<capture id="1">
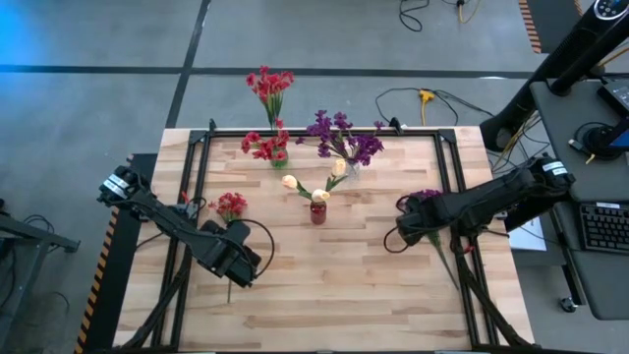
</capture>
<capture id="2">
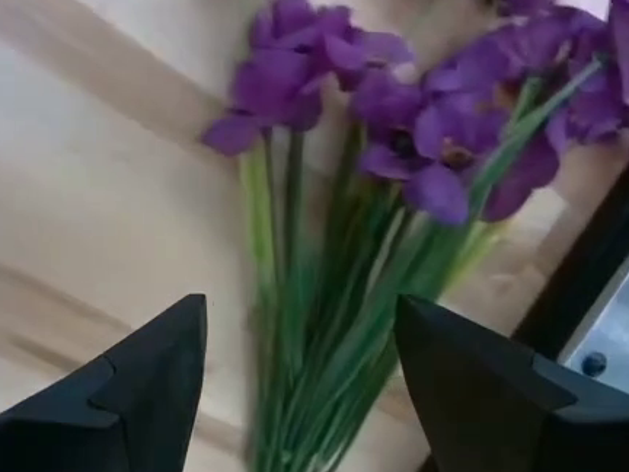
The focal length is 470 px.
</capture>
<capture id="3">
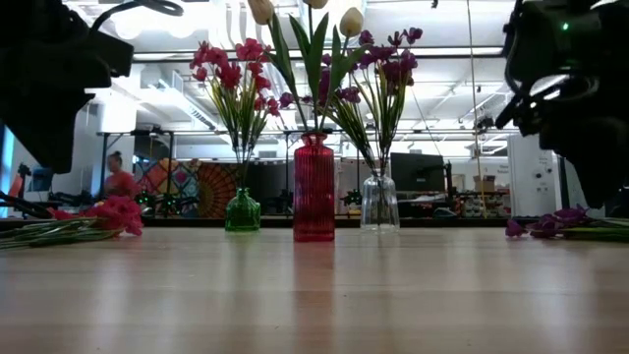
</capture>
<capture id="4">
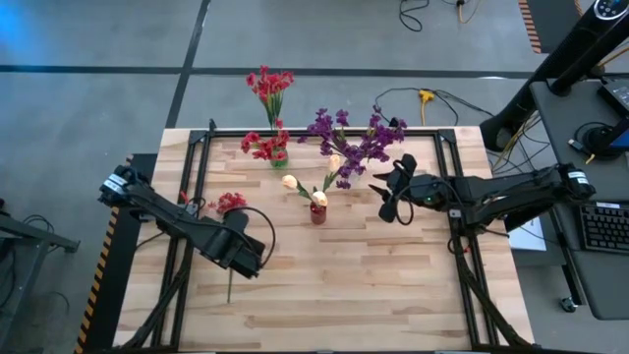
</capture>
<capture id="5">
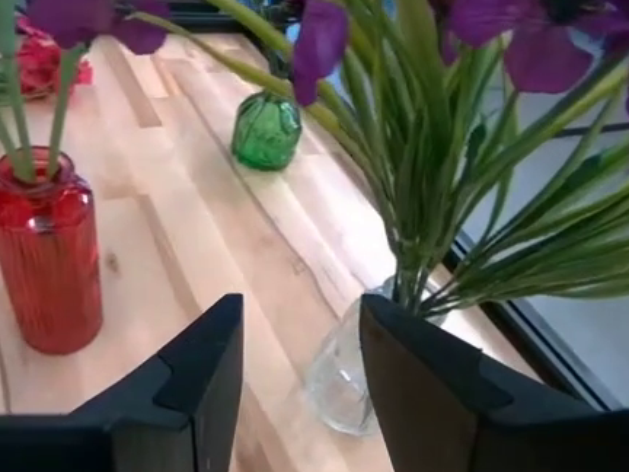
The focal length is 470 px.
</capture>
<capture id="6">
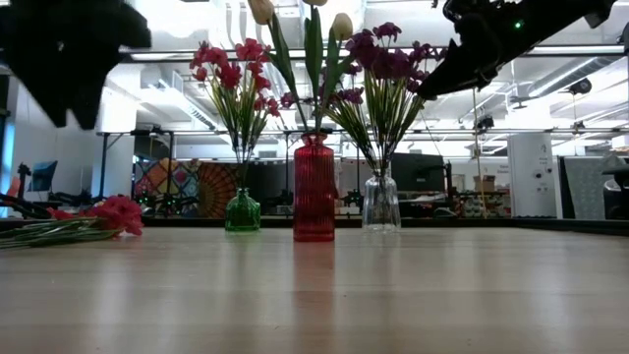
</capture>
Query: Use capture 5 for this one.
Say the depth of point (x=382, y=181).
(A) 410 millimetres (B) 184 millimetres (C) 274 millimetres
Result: (B) 184 millimetres
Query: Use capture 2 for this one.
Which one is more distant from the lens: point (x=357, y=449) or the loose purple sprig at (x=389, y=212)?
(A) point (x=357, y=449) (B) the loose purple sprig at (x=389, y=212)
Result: (A) point (x=357, y=449)
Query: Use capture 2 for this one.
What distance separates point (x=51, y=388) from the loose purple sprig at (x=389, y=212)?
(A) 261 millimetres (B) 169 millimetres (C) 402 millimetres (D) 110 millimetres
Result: (D) 110 millimetres
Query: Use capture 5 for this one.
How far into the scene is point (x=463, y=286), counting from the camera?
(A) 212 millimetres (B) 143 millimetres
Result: (A) 212 millimetres
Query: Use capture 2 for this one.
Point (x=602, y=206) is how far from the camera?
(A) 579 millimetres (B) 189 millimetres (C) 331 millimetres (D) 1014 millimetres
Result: (B) 189 millimetres
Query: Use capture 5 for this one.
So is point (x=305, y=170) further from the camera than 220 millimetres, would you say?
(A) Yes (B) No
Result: (A) Yes
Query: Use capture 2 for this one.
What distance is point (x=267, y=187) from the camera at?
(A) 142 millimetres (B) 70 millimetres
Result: (A) 142 millimetres
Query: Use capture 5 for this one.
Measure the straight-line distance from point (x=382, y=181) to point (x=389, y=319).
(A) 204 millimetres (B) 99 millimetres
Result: (B) 99 millimetres
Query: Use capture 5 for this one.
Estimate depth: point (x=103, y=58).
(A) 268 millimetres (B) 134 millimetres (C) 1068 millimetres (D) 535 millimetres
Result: (D) 535 millimetres
